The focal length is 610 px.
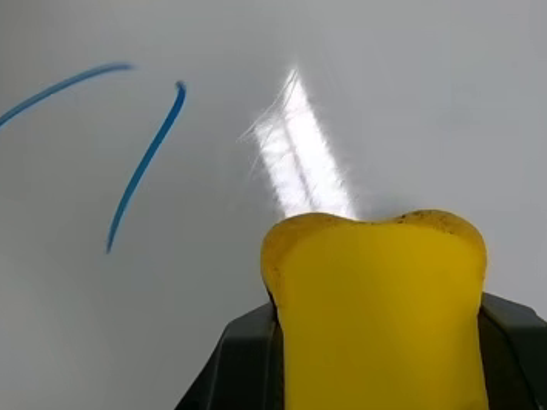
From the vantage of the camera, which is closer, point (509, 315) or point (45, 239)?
point (509, 315)

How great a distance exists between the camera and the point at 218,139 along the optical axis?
129mm

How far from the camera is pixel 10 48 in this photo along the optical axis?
139 millimetres

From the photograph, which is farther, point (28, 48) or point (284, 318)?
point (28, 48)

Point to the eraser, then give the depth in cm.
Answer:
(382,404), 7.6 cm

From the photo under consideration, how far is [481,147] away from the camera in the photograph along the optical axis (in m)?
0.125

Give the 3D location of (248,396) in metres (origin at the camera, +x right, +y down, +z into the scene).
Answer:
(-0.003, 0.022, 0.069)

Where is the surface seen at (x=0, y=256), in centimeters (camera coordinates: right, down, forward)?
(-5.3, 1.0, 12.2)

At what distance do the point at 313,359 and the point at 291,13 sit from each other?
86mm

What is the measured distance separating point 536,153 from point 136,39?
8.9 cm

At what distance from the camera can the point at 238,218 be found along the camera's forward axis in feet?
0.405

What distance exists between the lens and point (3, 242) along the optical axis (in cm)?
12.3

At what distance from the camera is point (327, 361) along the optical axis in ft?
0.263

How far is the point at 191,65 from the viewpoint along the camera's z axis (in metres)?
0.136

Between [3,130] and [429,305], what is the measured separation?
9.6cm

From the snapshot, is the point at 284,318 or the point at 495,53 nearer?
the point at 284,318

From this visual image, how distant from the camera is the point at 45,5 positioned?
0.466 ft

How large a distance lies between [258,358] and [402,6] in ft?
0.307
